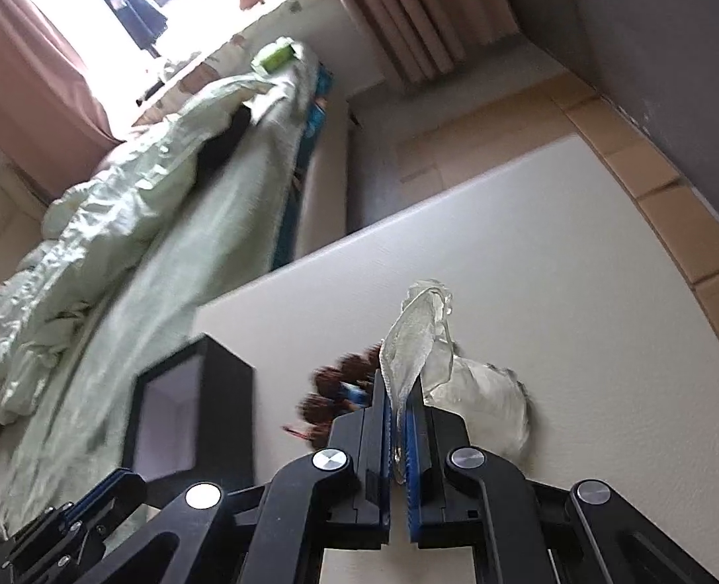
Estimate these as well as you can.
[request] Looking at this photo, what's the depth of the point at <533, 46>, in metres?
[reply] 1.317 metres
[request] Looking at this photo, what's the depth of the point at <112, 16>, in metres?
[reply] 1.784 metres
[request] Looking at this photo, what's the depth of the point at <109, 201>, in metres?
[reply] 1.103 metres
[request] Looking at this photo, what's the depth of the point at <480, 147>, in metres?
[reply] 1.097 metres
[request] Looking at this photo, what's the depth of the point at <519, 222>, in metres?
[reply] 0.267 metres
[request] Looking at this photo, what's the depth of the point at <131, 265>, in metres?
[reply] 0.741 metres
